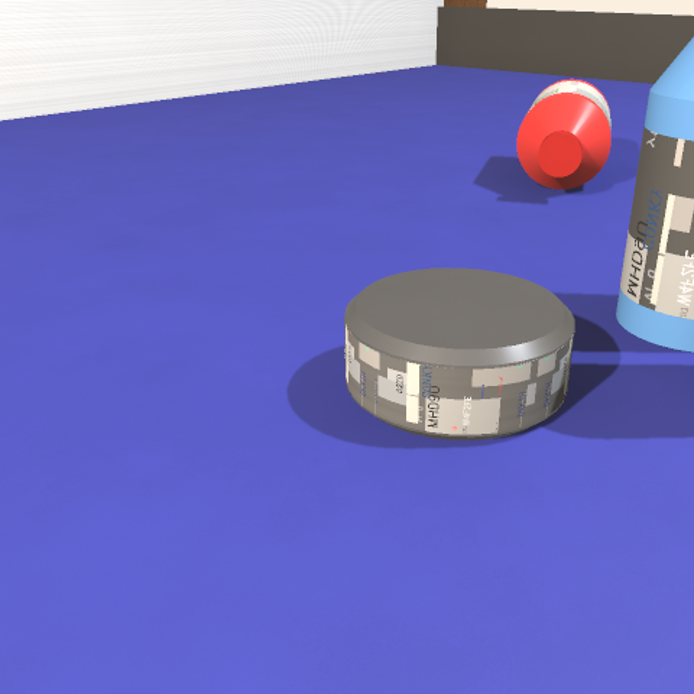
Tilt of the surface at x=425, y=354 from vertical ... 44 deg
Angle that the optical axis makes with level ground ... 26 deg
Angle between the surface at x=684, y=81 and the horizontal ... 57 deg
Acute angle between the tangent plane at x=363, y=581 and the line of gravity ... 90 deg
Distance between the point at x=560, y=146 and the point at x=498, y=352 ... 0.32 metres
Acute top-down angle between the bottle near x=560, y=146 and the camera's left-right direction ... 72 deg
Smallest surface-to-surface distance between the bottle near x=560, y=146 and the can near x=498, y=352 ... 0.24 metres
